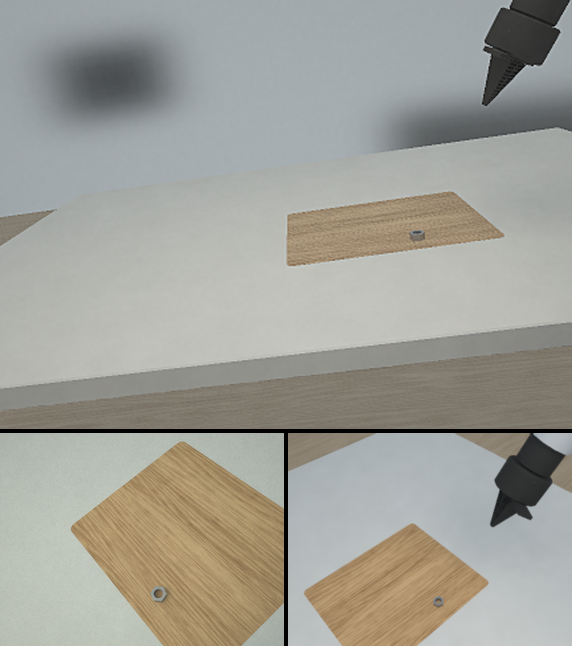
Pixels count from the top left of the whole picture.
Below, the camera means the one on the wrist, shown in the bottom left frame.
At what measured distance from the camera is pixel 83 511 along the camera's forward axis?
0.460 meters

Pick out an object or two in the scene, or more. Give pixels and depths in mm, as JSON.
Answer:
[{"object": "nut", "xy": [156, 589], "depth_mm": 362}]

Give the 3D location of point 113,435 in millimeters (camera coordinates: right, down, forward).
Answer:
(-56, -209, 530)

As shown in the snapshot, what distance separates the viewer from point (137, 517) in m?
0.430

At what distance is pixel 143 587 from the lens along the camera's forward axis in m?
0.375

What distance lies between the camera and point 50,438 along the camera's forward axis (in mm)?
566

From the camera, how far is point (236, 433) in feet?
1.530

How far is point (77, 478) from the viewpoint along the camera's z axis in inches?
19.60

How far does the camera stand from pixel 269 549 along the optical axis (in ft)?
1.183

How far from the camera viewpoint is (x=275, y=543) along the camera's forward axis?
1.189 ft
